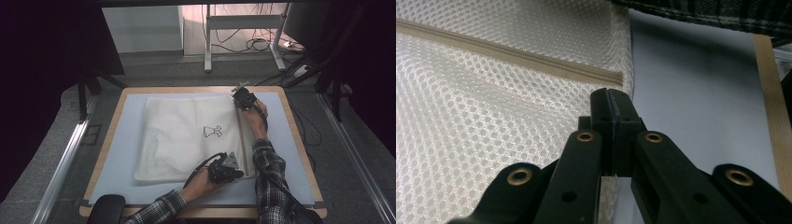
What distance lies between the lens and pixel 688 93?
0.413 feet

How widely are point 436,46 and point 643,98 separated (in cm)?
13.3

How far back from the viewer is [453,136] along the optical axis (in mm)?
98

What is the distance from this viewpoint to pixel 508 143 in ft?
0.325

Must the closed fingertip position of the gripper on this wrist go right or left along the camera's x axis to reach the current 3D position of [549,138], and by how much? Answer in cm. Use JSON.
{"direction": "left", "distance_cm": 3.1}

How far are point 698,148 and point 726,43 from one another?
0.312ft

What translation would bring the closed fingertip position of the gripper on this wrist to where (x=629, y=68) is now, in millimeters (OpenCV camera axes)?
(12, -29, 16)

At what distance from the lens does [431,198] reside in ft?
0.277

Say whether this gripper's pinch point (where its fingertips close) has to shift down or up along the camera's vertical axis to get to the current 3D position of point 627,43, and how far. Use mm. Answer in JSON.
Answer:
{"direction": "up", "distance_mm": 49}

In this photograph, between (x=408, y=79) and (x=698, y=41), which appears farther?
(x=698, y=41)

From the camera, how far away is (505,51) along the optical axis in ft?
0.413

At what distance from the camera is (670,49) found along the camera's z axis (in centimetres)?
14.4

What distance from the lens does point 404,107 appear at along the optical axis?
4.09 inches

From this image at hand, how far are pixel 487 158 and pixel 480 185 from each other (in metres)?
0.013

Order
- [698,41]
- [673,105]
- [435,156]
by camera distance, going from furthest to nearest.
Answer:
[698,41] → [673,105] → [435,156]

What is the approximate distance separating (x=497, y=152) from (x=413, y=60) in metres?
0.079

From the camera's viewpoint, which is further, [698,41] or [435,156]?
[698,41]

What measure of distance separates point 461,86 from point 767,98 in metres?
0.186

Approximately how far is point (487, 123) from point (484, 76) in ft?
0.108

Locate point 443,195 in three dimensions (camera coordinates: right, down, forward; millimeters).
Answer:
(-64, 35, 85)

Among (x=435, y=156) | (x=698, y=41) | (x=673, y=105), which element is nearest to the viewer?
(x=435, y=156)

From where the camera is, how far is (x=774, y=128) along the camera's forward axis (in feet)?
0.389

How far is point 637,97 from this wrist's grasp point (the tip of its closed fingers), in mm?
21

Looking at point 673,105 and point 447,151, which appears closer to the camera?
point 447,151

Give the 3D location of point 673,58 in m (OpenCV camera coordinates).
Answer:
(0.054, -0.036, 0.139)

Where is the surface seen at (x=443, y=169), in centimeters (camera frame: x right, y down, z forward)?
(-6.8, 2.6, 9.0)

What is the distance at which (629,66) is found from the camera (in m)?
0.128
